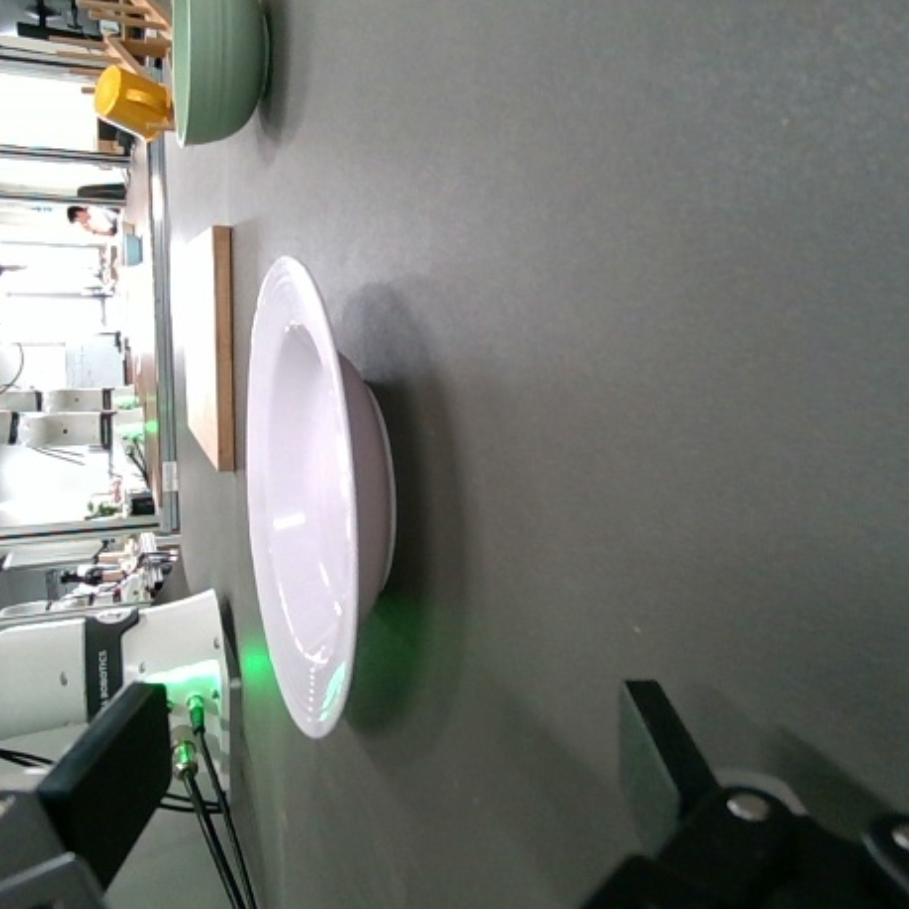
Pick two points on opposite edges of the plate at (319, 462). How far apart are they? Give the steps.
True span ~ 17.5 cm
Edge pixels: (309, 276), (333, 727)
Span in pixels = sqrt((333 - 309)**2 + (727 - 276)**2) = 452 px
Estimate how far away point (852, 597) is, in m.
0.122
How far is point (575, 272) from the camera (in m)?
0.192
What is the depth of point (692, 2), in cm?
15.1
